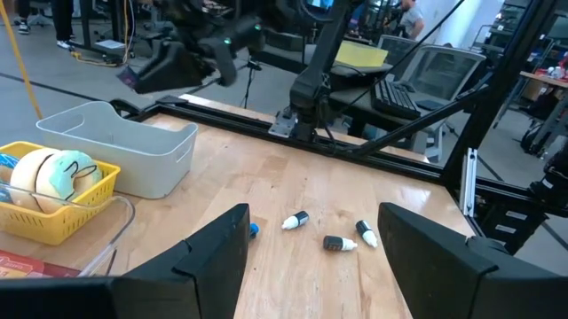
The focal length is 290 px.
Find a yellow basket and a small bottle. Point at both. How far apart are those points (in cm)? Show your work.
Yellow basket: pixel (48, 229), depth ~ 31.1 cm
Small bottle: pixel (298, 218), depth ~ 44.5 cm
Offset in the image plane ~ 28.0 cm
Depth offset = 44.5 - 31.1 = 13.4 cm
Straight-line distance = sqrt(offset in the image plane**2 + depth offset**2) = sqrt(28.0**2 + 13.4**2) = 31.0 cm
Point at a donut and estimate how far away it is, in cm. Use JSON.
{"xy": [69, 173], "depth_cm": 32.9}
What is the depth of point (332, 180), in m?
0.595
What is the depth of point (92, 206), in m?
0.357
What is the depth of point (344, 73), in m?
1.016
